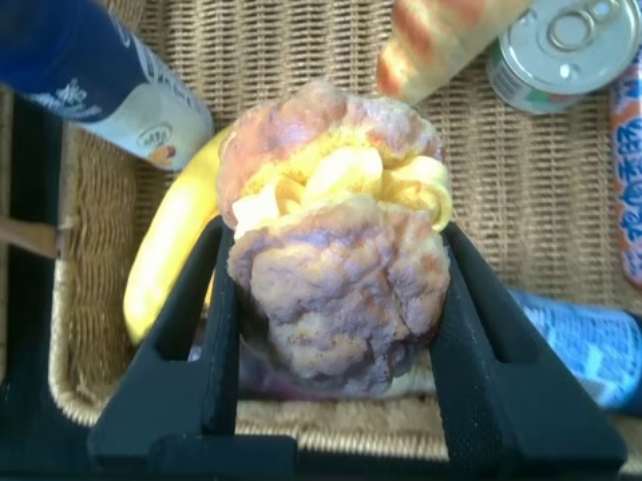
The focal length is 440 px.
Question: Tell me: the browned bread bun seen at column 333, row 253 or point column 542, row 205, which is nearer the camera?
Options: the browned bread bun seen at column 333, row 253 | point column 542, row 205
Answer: the browned bread bun seen at column 333, row 253

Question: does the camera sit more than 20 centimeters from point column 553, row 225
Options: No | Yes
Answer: Yes

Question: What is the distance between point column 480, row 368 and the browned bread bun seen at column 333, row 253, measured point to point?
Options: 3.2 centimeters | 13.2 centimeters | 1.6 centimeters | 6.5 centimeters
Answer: 3.2 centimeters

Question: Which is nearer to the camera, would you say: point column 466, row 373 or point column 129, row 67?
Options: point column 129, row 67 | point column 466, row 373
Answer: point column 466, row 373

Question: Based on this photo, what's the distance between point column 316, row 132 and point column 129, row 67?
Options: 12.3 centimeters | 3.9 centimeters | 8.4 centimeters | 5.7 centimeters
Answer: 12.3 centimeters

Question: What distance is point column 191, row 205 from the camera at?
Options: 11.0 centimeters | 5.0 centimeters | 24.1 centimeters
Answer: 24.1 centimeters

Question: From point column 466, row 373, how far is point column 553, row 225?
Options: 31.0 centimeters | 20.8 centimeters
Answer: 20.8 centimeters

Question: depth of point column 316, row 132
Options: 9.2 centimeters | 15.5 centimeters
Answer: 9.2 centimeters

